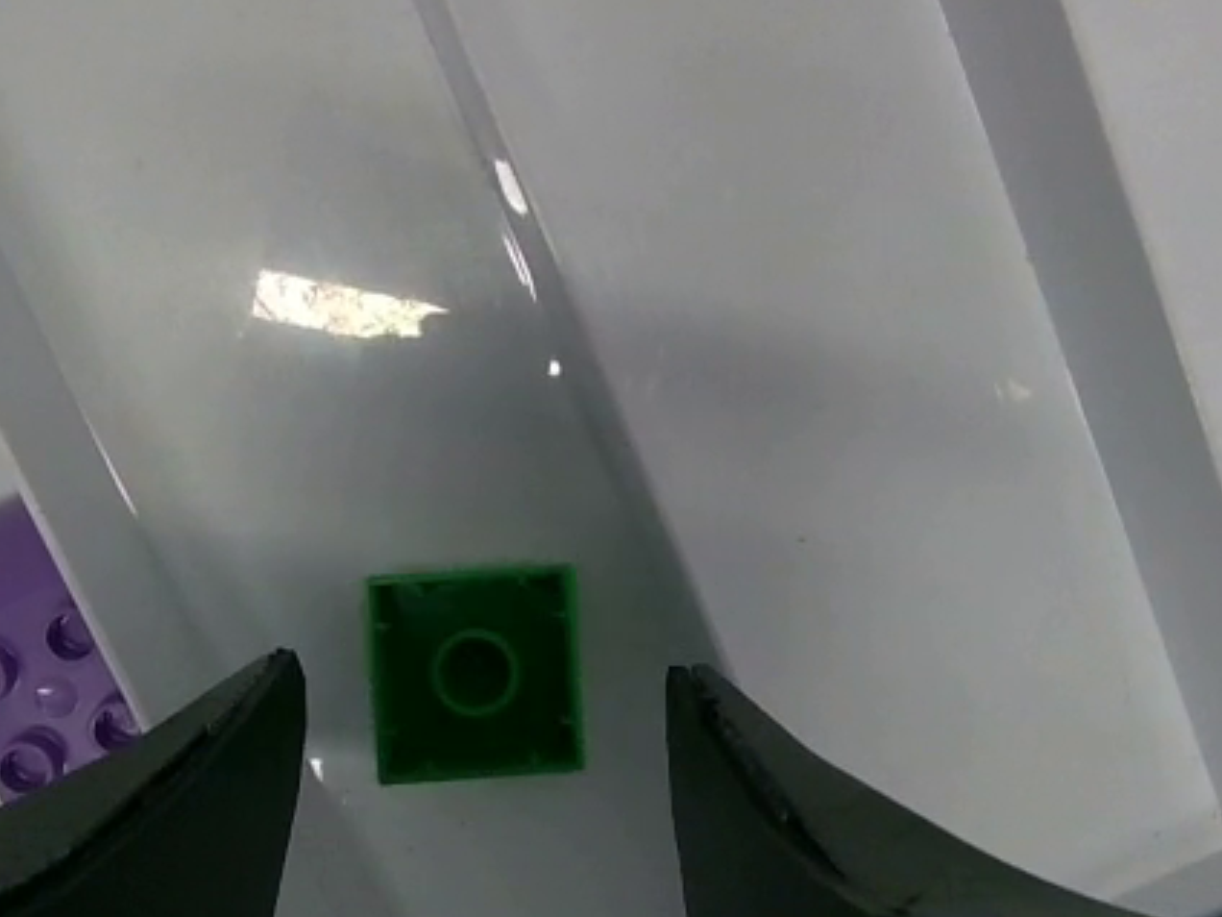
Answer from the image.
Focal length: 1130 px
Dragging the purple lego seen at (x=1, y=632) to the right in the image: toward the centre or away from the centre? toward the centre
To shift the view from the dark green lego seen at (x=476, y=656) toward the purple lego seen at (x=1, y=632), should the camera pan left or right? left
